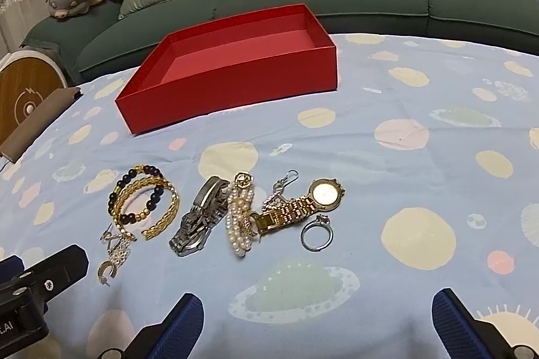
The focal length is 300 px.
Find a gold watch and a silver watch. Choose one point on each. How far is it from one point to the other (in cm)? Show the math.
Gold watch: pixel (310, 204), depth ≈ 19.8 cm
Silver watch: pixel (198, 218), depth ≈ 19.0 cm
Difference in the image plane ≈ 7.5 cm
Depth difference = 19.8 − 19.0 = 0.8 cm
Straight-line distance = √(difference in the image plane² + depth difference²) = √(7.5² + 0.8²) = 7.5 cm
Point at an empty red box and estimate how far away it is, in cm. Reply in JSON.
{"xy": [237, 73], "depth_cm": 26.3}
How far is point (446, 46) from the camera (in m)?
0.371
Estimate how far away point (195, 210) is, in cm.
19.1
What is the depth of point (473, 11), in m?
0.710
